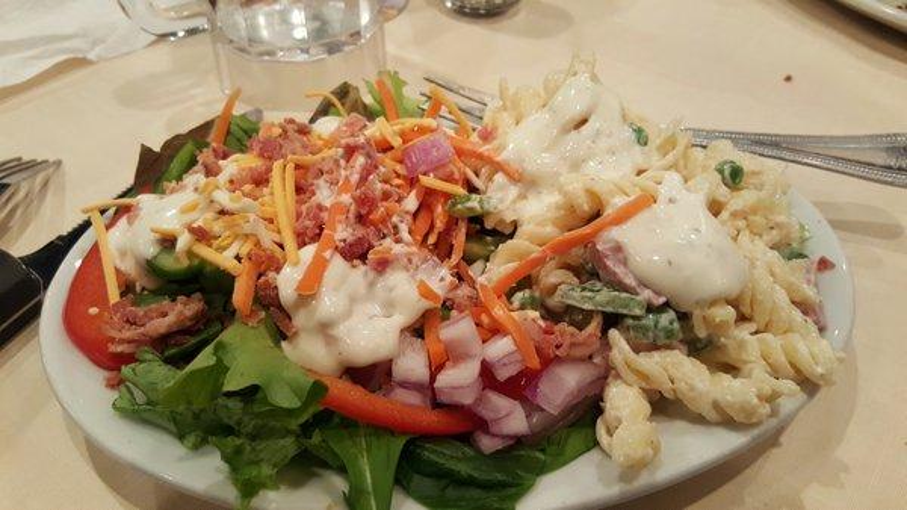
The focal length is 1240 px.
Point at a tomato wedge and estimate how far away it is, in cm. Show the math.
Position in the image: (392, 410)
Edge pixels: (309, 373), (475, 429)
Size in the image = sqrt((475 - 309)**2 + (429 - 373)**2) = 175 px
True size ~ 5.2 cm
Distance = focal length * true size / size in the image = 1240 * 5.2 / 175 = 36.8 cm
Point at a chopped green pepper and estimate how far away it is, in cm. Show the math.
Position in the image: (600, 298)
Edge pixels: (557, 291), (644, 306)
Size in the image = sqrt((644 - 557)**2 + (306 - 291)**2) = 88 px
True size ~ 2.7 cm
Distance = focal length * true size / size in the image = 1240 * 2.7 / 88 = 38.0 cm
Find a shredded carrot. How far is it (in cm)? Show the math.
Position in the image: (573, 241)
Edge pixels: (493, 286), (650, 195)
Size in the image = sqrt((650 - 493)**2 + (286 - 195)**2) = 181 px
True size ~ 5.7 cm
Distance = focal length * true size / size in the image = 1240 * 5.7 / 181 = 39.0 cm
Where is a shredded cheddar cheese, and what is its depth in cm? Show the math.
Position in the image: (283, 214)
Edge pixels: (274, 162), (292, 264)
Size in the image = sqrt((292 - 274)**2 + (264 - 162)**2) = 104 px
True size ~ 3.3 cm
Distance = focal length * true size / size in the image = 1240 * 3.3 / 104 = 39.3 cm
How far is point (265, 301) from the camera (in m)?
0.387
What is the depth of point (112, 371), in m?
0.396
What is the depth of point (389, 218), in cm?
40.1
